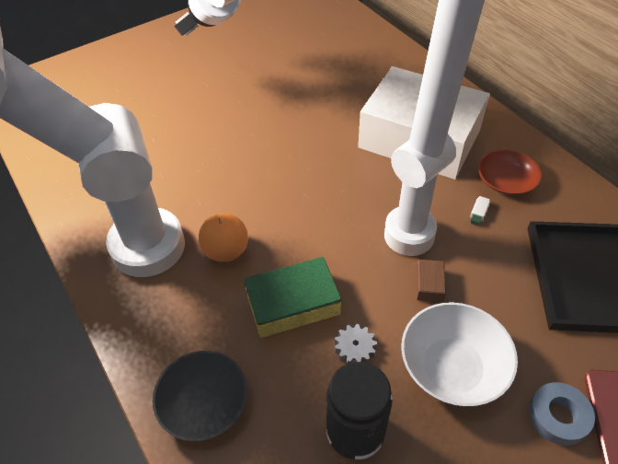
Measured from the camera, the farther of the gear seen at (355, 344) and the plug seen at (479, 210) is the plug.
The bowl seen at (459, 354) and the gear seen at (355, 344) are 130mm apart.
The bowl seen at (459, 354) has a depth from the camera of 742mm.
